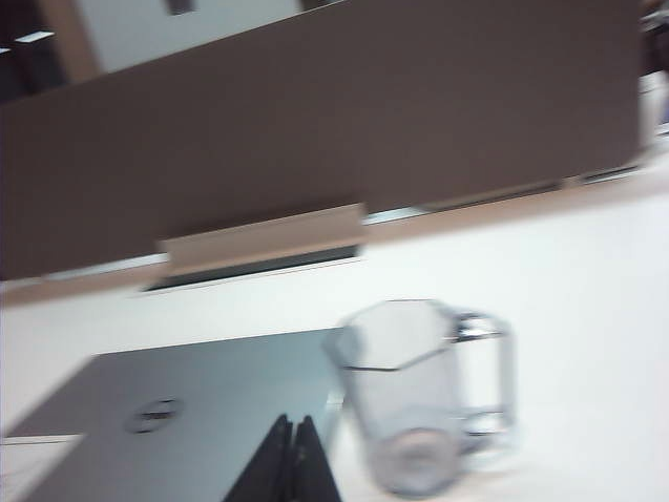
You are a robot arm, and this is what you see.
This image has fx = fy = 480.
point (322,59) z-depth	700 millimetres
camera-to-point (172,391) distance	447 millimetres
camera range to point (108,141)	818 millimetres
point (183,174) behind point (505,130) (depth)	113 millimetres
point (192,243) camera range	846 millimetres
depth reading for point (463,349)	427 millimetres
